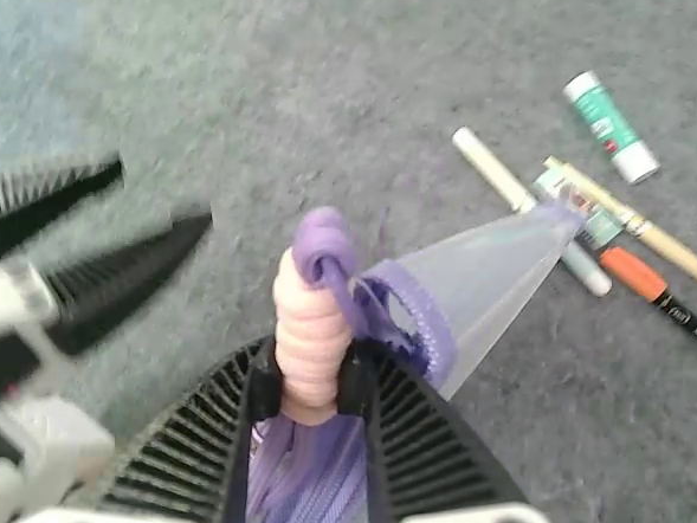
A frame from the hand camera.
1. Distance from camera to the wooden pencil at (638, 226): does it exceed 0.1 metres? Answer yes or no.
yes
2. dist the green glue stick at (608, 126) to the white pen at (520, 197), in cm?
7.1 centimetres
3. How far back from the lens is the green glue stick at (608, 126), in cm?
33.7 centimetres
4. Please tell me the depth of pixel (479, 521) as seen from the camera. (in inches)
3.0 inches
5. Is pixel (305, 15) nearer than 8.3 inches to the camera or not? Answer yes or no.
no
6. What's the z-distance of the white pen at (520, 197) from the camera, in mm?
333 millimetres
